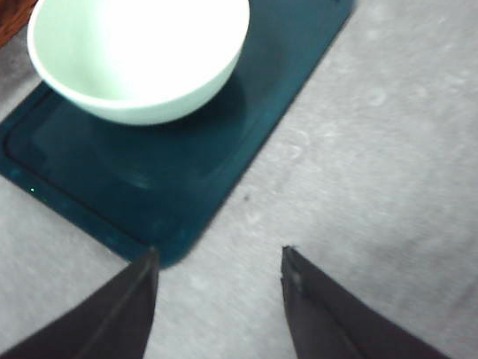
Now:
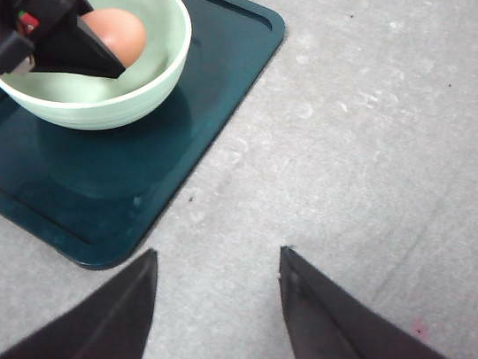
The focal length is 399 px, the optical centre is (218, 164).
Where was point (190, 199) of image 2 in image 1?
[246, 198]
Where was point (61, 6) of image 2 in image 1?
moved
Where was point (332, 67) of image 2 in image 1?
[409, 43]
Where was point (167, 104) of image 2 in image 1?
[221, 91]
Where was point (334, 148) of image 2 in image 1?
[409, 141]
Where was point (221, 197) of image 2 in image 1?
[279, 196]
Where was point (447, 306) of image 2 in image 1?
out of view
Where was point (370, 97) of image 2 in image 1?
[454, 79]
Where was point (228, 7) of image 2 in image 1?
out of view
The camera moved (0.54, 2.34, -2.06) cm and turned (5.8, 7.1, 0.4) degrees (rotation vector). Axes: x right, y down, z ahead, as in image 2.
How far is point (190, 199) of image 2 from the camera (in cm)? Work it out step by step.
In image 1: (246, 198)
Lens distortion: small
Without the rotation = (246, 198) rotated by (-5.8, -7.1, -0.4) degrees = (197, 239)
Shift in y = 239 - 199 = 40 px
Pixels from centre = 239 - 164 = 75 px
Depth = (focal length × move down - pixels from centre × move ahead) / shift = (399 × 2.34 - 75 × (-2.06)) / 40 = (933.66 - (-154.5)) / 40 = 1088.16 / 40 = 27.2 cm
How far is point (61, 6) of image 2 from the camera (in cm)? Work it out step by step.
In image 1: it moved, so can't triangulate
Estimated depth ≈ 21.0 cm
